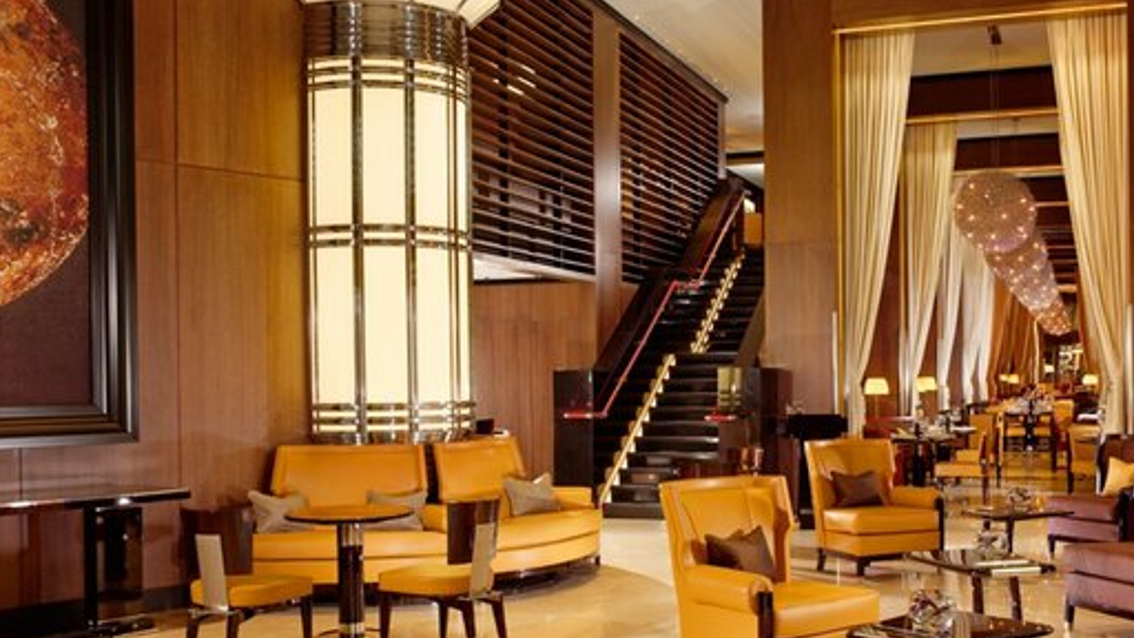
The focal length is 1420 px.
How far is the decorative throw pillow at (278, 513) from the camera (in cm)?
780.1
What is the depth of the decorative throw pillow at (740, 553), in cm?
584.0
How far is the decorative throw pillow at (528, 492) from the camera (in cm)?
871.9
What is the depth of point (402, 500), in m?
8.21
